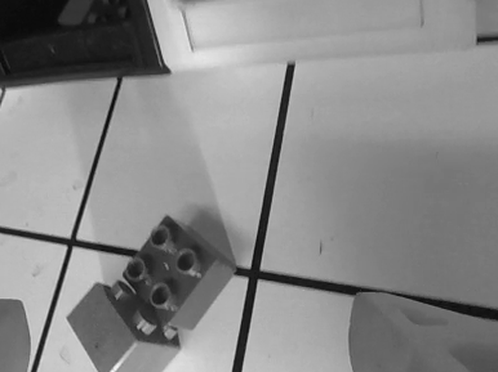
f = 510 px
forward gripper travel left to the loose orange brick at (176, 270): 9 cm
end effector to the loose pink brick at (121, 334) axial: 7 cm
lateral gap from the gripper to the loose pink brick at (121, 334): 2 cm to the left
